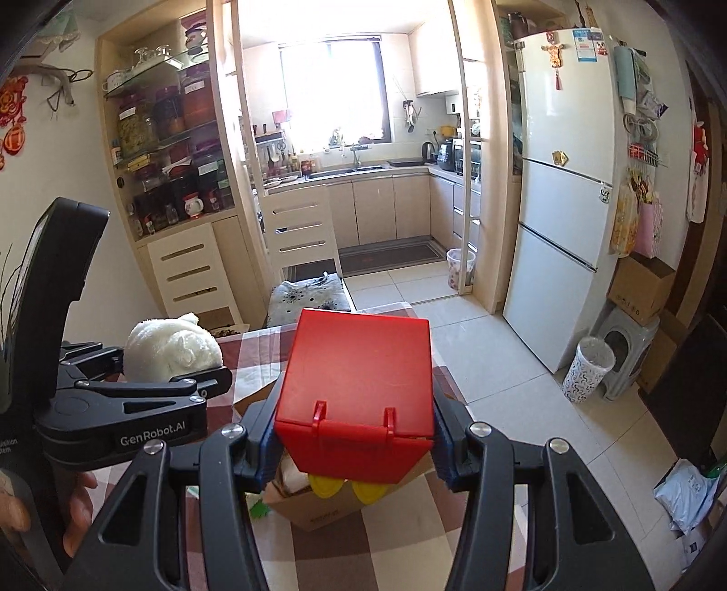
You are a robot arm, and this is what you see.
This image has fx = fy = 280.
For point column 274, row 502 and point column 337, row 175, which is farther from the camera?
point column 337, row 175
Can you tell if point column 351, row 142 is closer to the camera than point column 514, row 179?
No
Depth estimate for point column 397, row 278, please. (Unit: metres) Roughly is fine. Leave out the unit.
2.3
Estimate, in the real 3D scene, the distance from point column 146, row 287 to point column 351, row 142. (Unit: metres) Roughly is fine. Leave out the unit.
2.5
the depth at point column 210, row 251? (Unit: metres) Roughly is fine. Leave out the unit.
1.1
